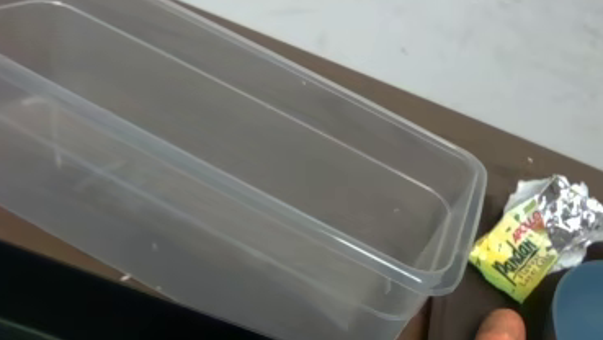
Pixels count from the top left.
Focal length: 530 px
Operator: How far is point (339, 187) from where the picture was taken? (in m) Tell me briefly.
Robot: Close to 0.354 m.
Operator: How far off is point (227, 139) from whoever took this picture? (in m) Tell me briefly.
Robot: About 0.375 m from the camera.
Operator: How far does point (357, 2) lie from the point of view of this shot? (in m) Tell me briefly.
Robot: Somewhere near 0.575 m.
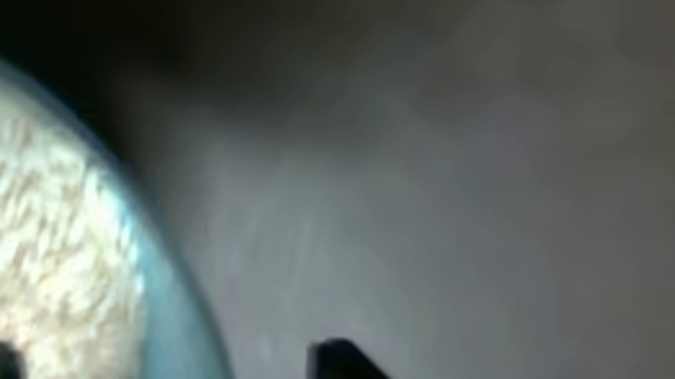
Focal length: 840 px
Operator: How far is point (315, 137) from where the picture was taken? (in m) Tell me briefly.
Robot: Close to 0.147 m.
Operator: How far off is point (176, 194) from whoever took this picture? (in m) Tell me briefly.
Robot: About 0.145 m from the camera.
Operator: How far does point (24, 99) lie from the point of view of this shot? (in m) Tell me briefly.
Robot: Somewhere near 0.124 m.
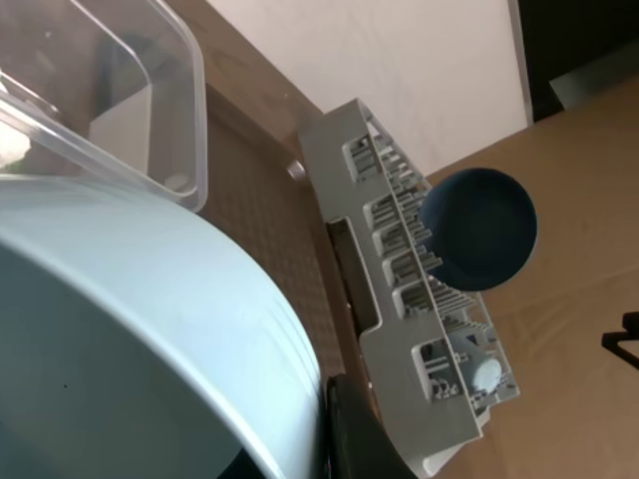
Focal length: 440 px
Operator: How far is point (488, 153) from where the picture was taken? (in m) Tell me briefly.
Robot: Close to 1.133 m.
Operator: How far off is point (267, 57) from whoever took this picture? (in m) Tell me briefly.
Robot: About 0.667 m from the camera.
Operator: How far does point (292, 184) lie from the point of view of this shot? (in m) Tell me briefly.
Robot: Somewhere near 0.552 m.
